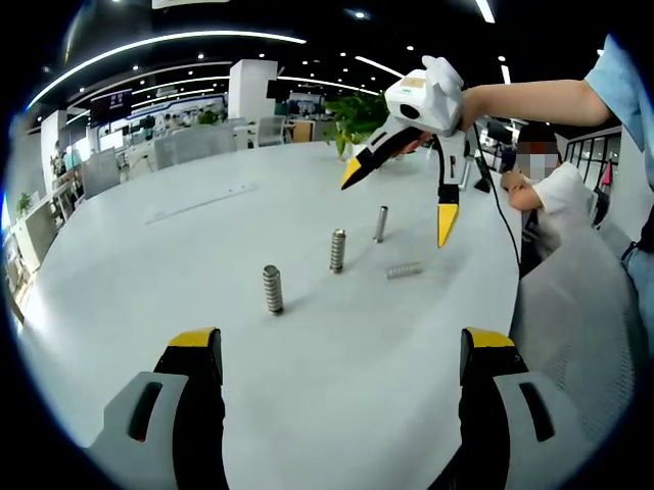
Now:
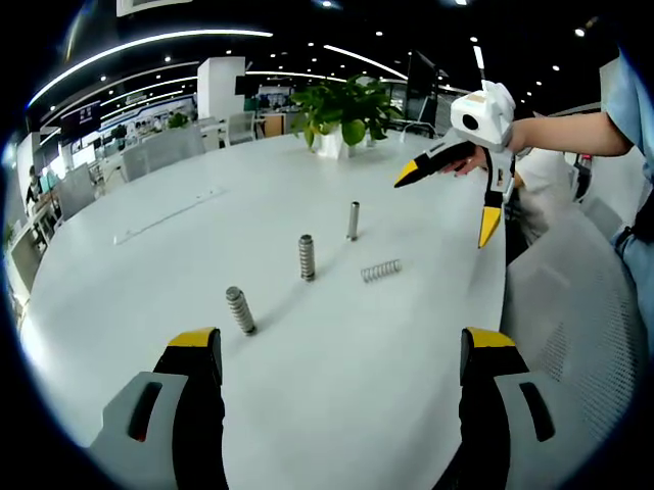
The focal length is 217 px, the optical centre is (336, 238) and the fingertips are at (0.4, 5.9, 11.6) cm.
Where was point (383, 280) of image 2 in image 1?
[405, 280]
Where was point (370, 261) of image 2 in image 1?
[394, 262]
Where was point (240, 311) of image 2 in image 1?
[273, 289]
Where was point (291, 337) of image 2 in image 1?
[317, 321]
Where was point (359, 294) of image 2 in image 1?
[381, 290]
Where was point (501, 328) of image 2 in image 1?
[510, 334]
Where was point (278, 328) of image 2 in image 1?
[303, 313]
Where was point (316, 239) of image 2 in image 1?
[344, 238]
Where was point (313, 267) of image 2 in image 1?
[342, 261]
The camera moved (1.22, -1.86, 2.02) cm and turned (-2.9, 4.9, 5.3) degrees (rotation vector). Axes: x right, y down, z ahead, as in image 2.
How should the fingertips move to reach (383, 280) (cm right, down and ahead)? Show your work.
In image 1: (405, 280)
Lens distortion: small
Without the rotation = (405, 280) rotated by (2.9, -4.9, -5.3) degrees = (388, 262)
Shift in y = 262 - 280 = -18 px
Pixels from centre = 262 - 238 = 24 px
Depth = (focal length · move down - pixels from centre · move ahead) / shift = (217 · (-1.86) - 24 · 2.02) / (-18) = (-403.62 - 48.48) / (-18) = -452.1 / (-18) = 25.1 cm
Right of the camera ≈ 5.6 cm
Down from the camera ≈ 5.0 cm
Offset = (right, down, depth) - fingertips = (5.6, 5.0, 25.1) - (0.4, 5.9, 11.6) = (5.2, -0.9, 13.5) cm
Between the fingers? no
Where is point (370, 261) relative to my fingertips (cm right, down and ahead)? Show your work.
In image 1: (394, 262)
Lens distortion: small
Without the rotation = (394, 262) rotated by (2.9, -4.9, -5.3) degrees = (376, 246)
Shift in y = 246 - 261 = -15 px
Pixels from centre = 246 - 238 = 8 px
Depth = (focal length · move down - pixels from centre · move ahead) / shift = (217 · (-1.86) - 8 · 2.02) / (-15) = (-403.62 - 16.16) / (-15) = -419.78 / (-15) = 28.0 cm
Right of the camera = (x - centre x) · depth / focal length = (370 - 336) · 28.0 / 217 = 4.4 cm
Down from the camera = (y - centre y) · depth / focal length = (261 - 238) · 28.0 / 217 = 3.0 cm
Offset = (right, down, depth) - fingertips = (4.4, 3.0, 28.0) - (0.4, 5.9, 11.6) = (4.0, -2.9, 16.4) cm
Between the fingers? no
